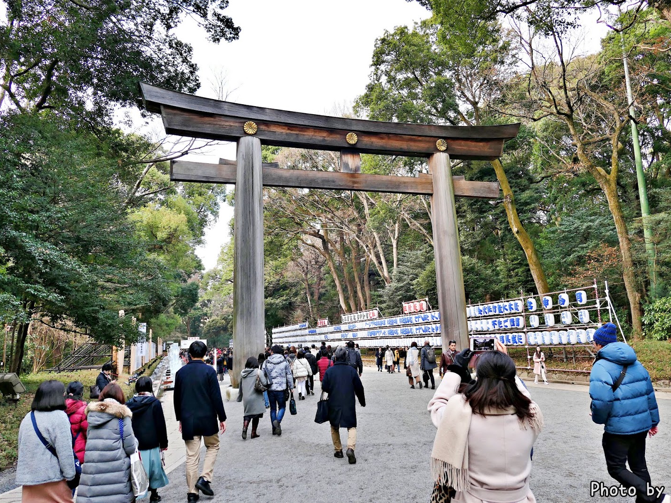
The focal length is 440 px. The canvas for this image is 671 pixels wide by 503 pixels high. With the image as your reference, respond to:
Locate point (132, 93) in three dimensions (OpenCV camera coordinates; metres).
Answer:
(-5.28, -4.12, 11.61)

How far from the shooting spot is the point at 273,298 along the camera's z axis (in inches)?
1745

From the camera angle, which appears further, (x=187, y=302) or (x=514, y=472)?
(x=187, y=302)

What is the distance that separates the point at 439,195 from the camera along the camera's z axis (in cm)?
990

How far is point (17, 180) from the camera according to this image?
28.2 ft

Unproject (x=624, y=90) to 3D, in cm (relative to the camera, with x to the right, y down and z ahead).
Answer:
(1160, -646, 1721)

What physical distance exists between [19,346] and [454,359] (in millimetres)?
14440

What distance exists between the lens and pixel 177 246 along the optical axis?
27546 millimetres

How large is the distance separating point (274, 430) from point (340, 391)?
2.40m

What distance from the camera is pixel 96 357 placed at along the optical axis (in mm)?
22303

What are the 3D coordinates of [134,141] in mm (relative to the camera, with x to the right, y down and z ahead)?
(-7585, -4157, 16842)

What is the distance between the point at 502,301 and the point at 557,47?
8501 millimetres

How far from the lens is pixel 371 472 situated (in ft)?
15.9

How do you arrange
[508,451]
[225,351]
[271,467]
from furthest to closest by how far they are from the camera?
[225,351]
[271,467]
[508,451]

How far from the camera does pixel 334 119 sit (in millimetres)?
9295

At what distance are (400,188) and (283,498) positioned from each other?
709 centimetres

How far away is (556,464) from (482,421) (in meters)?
3.59

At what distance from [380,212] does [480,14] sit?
52.7ft

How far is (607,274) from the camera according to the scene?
18.0 m

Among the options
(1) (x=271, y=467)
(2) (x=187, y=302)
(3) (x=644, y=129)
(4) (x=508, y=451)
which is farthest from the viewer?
(2) (x=187, y=302)

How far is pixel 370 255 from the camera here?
29.3 metres

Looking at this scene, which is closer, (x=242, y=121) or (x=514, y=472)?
(x=514, y=472)
